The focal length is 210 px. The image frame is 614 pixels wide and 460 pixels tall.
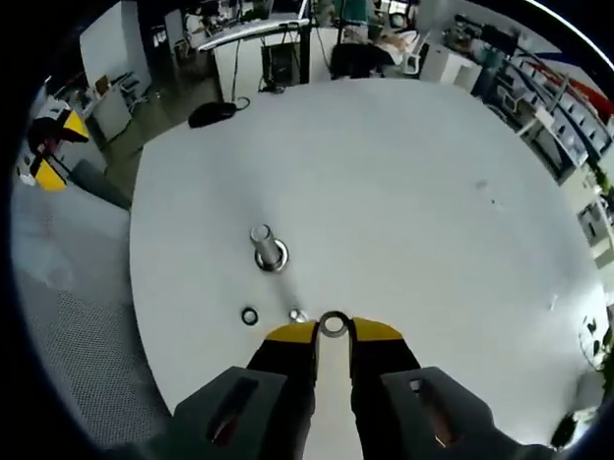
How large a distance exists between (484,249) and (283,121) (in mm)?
407

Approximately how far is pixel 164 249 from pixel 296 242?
0.181 meters

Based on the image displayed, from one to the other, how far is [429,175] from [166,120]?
264.4 cm

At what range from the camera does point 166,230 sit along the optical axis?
0.803 ft

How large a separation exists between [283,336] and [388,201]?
0.230 meters

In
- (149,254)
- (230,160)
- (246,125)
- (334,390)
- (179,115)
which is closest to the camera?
(334,390)

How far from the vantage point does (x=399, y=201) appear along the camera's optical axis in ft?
0.864

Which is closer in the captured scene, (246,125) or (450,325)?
(450,325)

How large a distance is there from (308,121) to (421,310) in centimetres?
35.5

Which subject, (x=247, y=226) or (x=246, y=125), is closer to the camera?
(x=247, y=226)

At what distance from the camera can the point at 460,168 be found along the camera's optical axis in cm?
30.3

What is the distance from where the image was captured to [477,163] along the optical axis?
31.7cm

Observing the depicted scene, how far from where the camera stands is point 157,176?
0.297m

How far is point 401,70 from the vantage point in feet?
4.917

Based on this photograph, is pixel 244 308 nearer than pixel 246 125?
Yes

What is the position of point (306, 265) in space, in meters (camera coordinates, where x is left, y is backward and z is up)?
(0.001, -0.223, -0.039)

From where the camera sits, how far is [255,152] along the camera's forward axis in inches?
12.19

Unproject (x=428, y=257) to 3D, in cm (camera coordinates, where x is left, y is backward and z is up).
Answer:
(-14.8, -22.4, -3.4)

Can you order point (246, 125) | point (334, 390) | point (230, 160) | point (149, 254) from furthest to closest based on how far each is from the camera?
point (246, 125)
point (230, 160)
point (149, 254)
point (334, 390)

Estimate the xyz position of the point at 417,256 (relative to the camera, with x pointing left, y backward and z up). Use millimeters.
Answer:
(-133, -225, -32)

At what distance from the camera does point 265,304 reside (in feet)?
0.666

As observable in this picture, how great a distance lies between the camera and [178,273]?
216 millimetres

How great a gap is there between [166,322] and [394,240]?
29.3 centimetres
